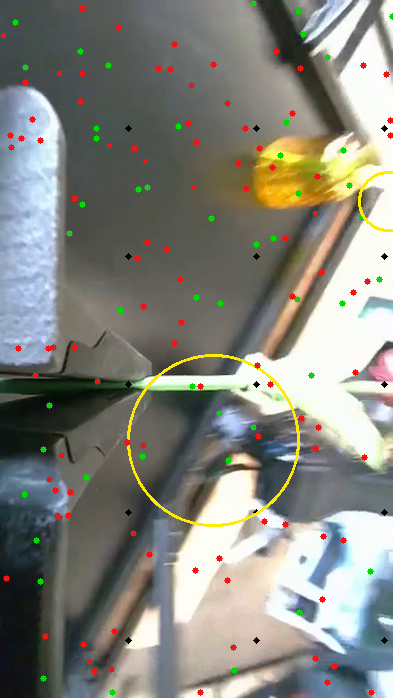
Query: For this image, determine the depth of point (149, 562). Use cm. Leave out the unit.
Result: 43.7
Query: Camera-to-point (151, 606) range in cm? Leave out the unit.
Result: 46.7
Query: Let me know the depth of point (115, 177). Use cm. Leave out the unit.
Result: 29.4
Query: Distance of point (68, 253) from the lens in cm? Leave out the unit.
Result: 29.2
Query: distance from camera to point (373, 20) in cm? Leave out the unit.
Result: 151.1
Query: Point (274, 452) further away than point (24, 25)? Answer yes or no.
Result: yes
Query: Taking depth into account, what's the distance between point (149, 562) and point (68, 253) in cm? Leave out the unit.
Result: 37.6
